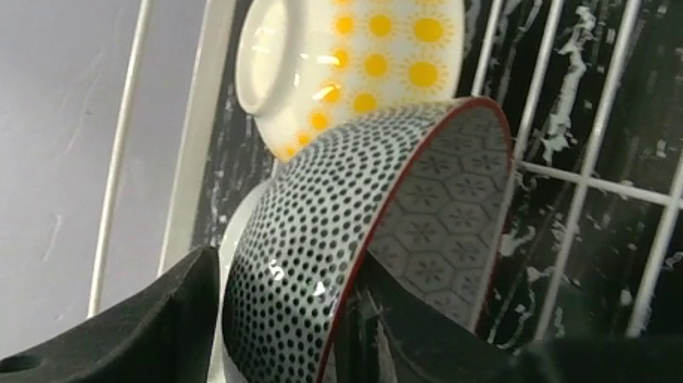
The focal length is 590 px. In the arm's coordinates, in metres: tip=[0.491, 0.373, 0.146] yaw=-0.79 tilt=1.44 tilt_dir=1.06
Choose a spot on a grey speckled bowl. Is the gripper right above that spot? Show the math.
Grey speckled bowl: at (321, 230)
Spot straight below the gripper: (599, 296)
Gap right in the image ≈ 0.032 m (measured in the arm's xy plane; from this camera angle, the point appears left of the landing spot)
Gap up in the image ≈ -0.003 m
Image right, in the arm's axes = (cos(yaw), sin(yaw)) = (cos(-0.79), sin(-0.79)) = (0.704, -0.710)
Image up, in the arm's axes = (-sin(yaw), cos(yaw)) = (0.710, 0.704)
Move = gap right × image right + gap up × image up = 0.032 × (0.704, -0.710) + (-0.003) × (0.710, 0.704) = (0.020, -0.025) m
Goal = tip + move = (0.491, 0.373) + (0.020, -0.025) = (0.511, 0.348) m
Distance to move = √(0.020² + (-0.025)²) = 0.032 m
Lined up (within 0.02 m)? 0.032 ≥ 0.02, so no
